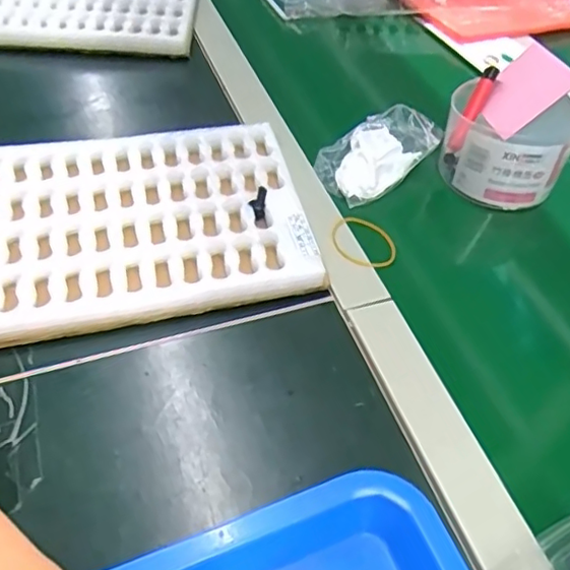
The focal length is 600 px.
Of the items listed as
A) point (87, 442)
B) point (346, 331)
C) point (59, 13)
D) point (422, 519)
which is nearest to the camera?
point (422, 519)

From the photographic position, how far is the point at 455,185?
54.7 centimetres

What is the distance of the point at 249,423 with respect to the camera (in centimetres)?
38.5

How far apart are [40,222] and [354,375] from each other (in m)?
0.260

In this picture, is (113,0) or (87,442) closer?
(87,442)

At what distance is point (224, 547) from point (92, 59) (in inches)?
21.45

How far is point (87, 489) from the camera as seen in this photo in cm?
35.1

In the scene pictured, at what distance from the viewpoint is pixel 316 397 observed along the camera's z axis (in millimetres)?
398

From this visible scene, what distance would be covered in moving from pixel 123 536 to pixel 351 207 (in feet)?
1.029

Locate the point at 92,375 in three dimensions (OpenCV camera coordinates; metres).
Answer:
(-0.125, 0.059, 0.402)

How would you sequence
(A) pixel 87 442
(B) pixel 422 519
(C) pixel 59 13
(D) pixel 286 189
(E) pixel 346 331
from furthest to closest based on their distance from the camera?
(C) pixel 59 13
(D) pixel 286 189
(E) pixel 346 331
(A) pixel 87 442
(B) pixel 422 519

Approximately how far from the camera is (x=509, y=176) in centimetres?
51.7

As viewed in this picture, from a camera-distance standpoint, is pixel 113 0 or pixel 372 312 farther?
pixel 113 0

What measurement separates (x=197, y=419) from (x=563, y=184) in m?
0.456

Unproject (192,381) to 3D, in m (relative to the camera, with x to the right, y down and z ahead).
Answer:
(-0.061, 0.063, 0.404)

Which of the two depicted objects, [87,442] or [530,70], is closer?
[87,442]

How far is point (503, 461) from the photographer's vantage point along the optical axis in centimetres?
93.6

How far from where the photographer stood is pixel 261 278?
43.5 centimetres

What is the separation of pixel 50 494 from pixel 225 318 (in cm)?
15.4

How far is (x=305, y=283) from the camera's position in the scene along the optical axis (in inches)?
17.49

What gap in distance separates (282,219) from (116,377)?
168 millimetres

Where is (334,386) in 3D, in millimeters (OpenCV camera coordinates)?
(33, 68, 406)

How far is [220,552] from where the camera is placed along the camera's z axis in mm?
307
